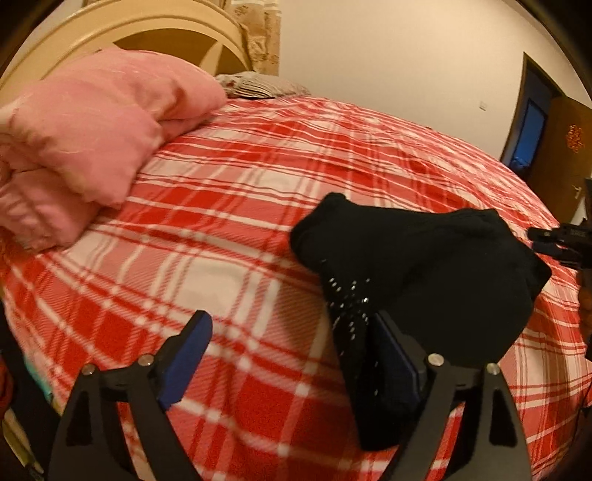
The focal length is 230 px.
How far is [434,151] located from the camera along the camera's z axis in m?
0.533

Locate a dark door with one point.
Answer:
(558, 157)

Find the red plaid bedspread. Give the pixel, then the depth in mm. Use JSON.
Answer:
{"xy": [241, 207], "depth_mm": 217}

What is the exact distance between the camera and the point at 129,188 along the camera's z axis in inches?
9.24

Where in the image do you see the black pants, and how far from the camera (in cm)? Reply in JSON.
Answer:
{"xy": [425, 273], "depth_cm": 13.8}

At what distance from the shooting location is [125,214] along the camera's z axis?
0.657 ft

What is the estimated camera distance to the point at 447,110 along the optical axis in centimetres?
146.4

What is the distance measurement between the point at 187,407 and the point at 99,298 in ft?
0.380

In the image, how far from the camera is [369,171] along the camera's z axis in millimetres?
318

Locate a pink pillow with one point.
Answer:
[92, 140]

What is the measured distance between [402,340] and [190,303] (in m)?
0.131

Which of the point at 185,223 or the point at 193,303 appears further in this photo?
the point at 185,223

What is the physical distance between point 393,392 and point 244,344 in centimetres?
8.9

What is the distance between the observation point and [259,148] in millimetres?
342

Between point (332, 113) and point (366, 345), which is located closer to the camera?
point (366, 345)

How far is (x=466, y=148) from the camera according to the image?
0.880m

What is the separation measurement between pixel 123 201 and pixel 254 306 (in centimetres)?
19.1

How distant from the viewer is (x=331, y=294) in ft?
0.401

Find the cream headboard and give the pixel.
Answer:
[147,33]

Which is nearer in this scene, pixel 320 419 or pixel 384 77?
pixel 320 419

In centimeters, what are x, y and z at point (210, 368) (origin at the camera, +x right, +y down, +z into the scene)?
(-4.8, 7.1, 11.9)

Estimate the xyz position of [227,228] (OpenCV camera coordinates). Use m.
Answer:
(-0.054, -0.021, 0.193)
